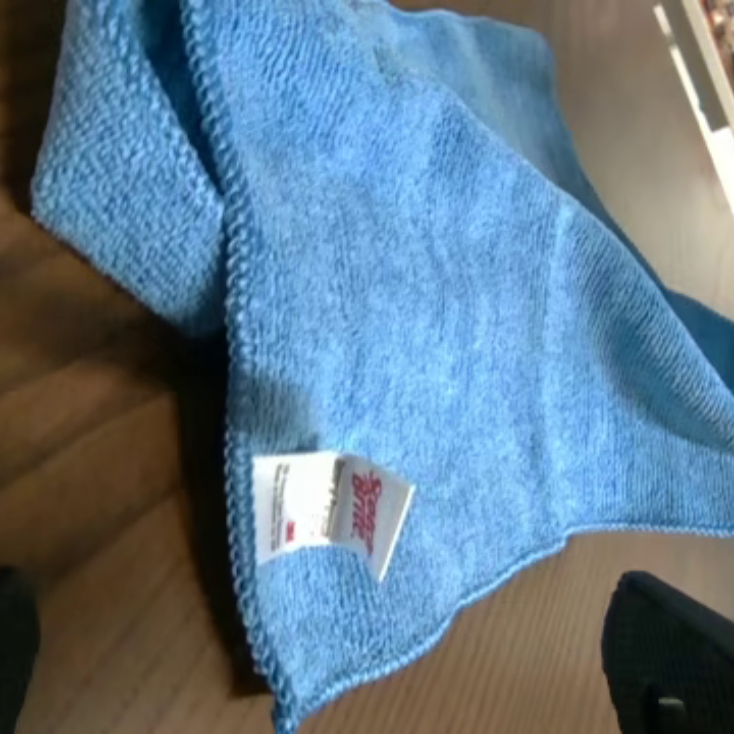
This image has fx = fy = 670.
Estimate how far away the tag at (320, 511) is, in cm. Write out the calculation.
Real size ≈ 3.0 cm
Edge pixels: (253, 502), (403, 522)
Apparent size = √((403 − 253)² + (522 − 502)²) = 151 px
Depth = focal length × real size / apparent size = 670 × 3.0 / 151 = 13.3 cm
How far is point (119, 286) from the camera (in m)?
0.127
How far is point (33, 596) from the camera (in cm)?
10.3
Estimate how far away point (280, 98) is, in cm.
14.4
